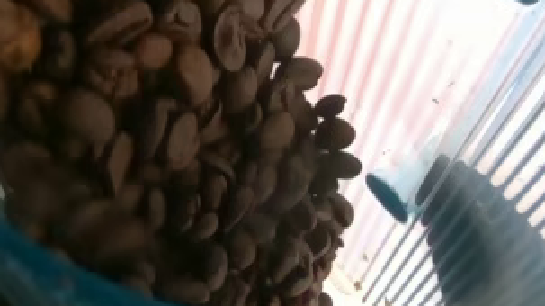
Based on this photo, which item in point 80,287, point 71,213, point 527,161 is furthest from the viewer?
point 527,161

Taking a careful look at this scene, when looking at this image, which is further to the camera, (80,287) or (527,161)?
(527,161)

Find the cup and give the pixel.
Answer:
(355, 233)

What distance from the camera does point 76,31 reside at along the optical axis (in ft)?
0.32

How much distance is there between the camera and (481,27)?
127 mm

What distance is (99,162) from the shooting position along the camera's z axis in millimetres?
95

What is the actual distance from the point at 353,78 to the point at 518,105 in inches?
1.48

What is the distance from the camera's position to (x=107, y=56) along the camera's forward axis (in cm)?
9.8

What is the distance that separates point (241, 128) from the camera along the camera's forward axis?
11.6 cm

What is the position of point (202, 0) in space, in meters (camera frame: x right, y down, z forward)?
(-0.014, -0.029, 0.114)

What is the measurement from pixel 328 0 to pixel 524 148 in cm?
5.2

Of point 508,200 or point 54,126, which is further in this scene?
point 508,200

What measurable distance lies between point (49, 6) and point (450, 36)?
8.3 cm

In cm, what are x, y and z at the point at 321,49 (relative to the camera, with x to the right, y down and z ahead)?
(1.1, -2.4, 14.4)

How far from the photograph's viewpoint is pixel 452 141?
0.14m

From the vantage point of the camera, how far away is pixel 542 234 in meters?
0.11

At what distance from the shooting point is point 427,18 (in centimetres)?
13.3

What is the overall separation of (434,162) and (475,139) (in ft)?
0.04
